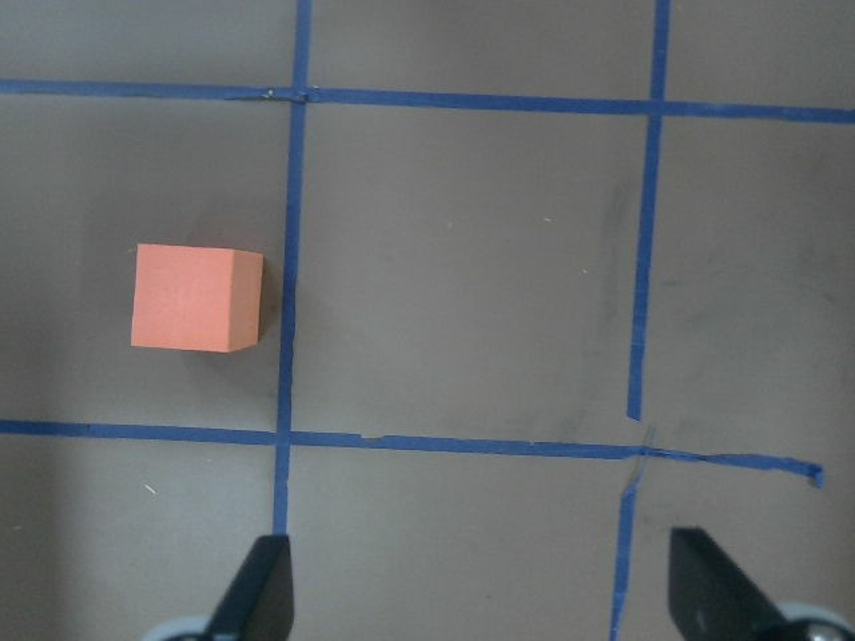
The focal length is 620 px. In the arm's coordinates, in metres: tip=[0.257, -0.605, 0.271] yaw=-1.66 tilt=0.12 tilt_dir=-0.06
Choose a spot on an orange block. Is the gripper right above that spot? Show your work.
Orange block: pixel (197, 294)
Going straight down, the gripper lands at: (453, 409)
Offset right in the picture ≈ -0.153 m
Offset up in the picture ≈ 0.081 m
Picture right, in the arm's axes = (cos(yaw), sin(yaw)) = (cos(-1.66), sin(-1.66)) = (-0.089, -0.996)
Picture up, in the arm's axes = (-sin(yaw), cos(yaw)) = (0.996, -0.089)
Move = offset right × picture right + offset up × picture up = -0.153 × (-0.089, -0.996) + 0.081 × (0.996, -0.089) = (0.094, 0.145) m
Target = tip + move = (0.257, -0.605) + (0.094, 0.145) = (0.351, -0.460) m
Distance to move = √(0.094² + 0.145²) = 0.173 m
Lined up (within 0.02 m)? 0.173 ≥ 0.02, so no
